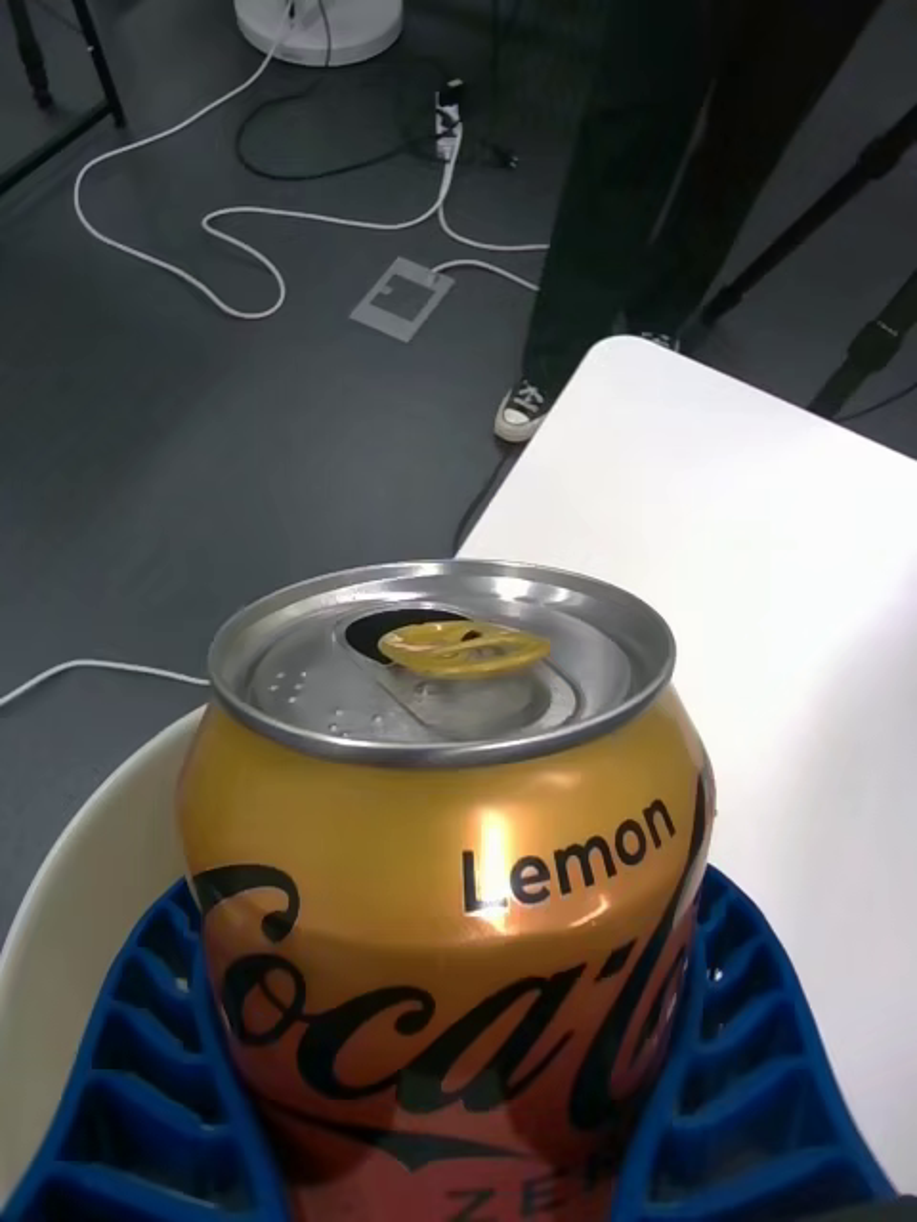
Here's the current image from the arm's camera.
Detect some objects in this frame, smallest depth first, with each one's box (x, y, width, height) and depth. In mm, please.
- black tripod: [701, 107, 216, 311]; 945 mm
- white cable: [0, 659, 210, 49]; 1256 mm
- black sneaker: [495, 378, 57, 65]; 1473 mm
- black cable: [453, 447, 70, 107]; 1500 mm
- black cable: [235, 0, 288, 181]; 1931 mm
- white power strip: [436, 78, 28, 84]; 1957 mm
- white round base: [235, 0, 168, 67]; 2034 mm

